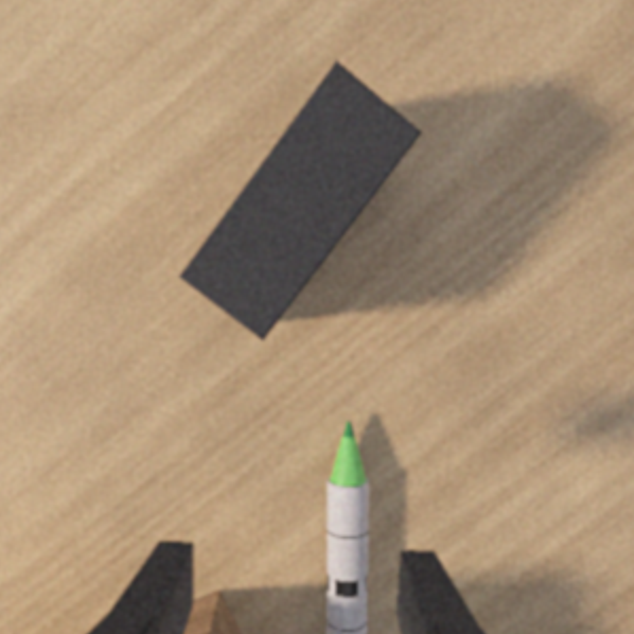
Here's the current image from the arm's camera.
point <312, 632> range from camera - 0.231 m
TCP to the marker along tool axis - 0.072 m
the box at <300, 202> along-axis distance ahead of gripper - 0.033 m
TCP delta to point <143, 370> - Left by 0.053 m, up by 0.031 m, forward by 0.086 m
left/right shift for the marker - Right by 0.015 m
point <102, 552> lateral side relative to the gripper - Left
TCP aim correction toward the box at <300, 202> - Right by 0.001 m, up by 0.080 m
